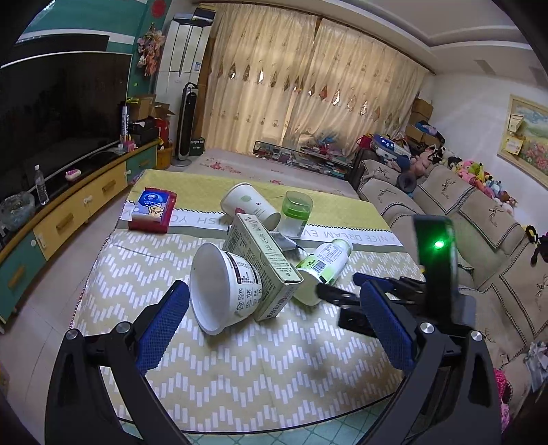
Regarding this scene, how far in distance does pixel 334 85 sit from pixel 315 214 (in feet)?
8.74

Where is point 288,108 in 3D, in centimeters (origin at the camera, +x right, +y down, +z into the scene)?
(22.9, -159.7, 254.5)

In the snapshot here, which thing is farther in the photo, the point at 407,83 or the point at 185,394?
the point at 407,83

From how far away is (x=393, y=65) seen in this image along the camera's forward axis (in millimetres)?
1881

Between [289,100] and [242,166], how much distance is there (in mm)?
1250

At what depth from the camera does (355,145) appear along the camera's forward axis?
2.65 m

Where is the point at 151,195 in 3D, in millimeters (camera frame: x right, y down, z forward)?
(-215, -56, 332)

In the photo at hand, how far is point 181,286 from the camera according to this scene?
9.9cm

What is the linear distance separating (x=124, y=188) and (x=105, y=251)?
1.63 m

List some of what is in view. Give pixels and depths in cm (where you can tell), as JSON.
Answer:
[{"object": "patterned cloth", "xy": [240, 370], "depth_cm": 17.8}, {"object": "green-lidded jar", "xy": [295, 214], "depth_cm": 36.0}, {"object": "TV stand", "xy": [69, 212]}, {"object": "white yogurt cup", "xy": [223, 288], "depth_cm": 18.5}, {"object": "green-and-white bottle", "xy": [324, 265], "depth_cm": 26.1}, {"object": "sofa", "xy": [462, 219]}]

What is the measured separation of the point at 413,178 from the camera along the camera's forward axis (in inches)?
76.45

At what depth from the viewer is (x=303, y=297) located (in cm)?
25.7

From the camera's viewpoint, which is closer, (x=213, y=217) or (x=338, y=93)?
(x=213, y=217)

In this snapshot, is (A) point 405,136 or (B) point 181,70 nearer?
(B) point 181,70

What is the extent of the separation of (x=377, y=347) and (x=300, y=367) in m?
0.12

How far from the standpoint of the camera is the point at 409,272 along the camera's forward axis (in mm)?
383

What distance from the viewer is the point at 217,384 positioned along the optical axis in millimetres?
159

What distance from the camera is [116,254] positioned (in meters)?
0.24
